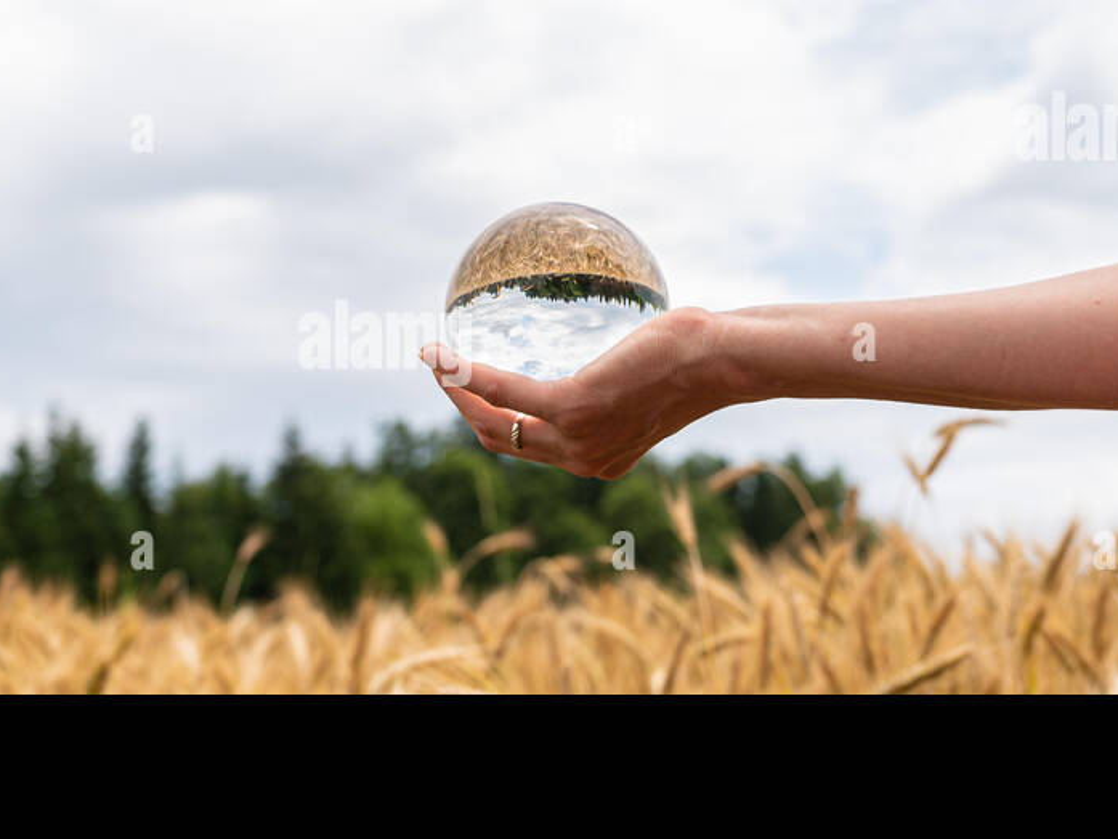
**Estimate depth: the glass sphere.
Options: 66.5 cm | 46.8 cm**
66.5 cm

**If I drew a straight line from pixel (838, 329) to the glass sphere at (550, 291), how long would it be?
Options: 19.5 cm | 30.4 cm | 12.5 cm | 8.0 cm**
12.5 cm

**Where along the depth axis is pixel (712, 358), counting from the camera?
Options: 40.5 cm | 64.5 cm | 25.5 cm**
64.5 cm

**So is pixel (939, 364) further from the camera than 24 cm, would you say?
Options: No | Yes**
Yes

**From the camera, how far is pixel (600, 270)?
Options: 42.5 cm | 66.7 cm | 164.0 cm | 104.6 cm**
66.7 cm

